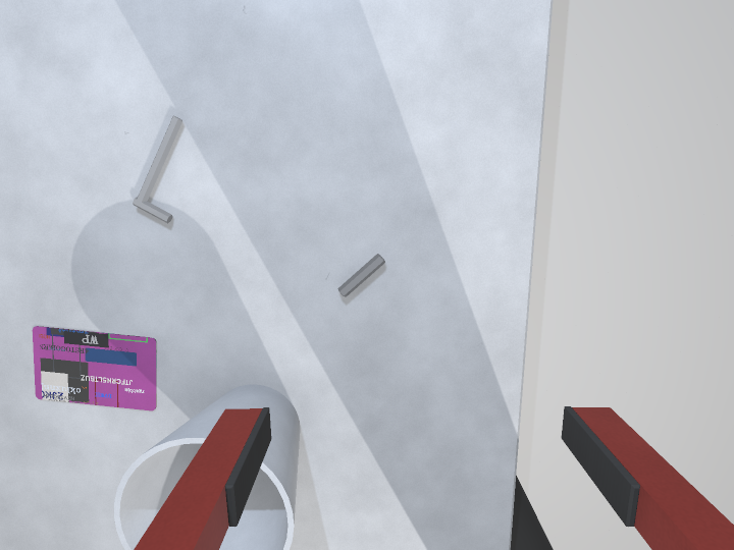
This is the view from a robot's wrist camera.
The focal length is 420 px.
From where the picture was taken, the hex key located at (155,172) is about 10.4in away.
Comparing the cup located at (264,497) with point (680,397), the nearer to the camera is the cup located at (264,497).
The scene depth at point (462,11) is 9.7in.
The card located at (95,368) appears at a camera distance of 11.5in.
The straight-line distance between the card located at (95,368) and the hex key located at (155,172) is 5.7in.
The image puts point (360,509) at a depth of 12.1in.
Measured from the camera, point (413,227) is 10.6in away.
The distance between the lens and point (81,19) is 10.0in.
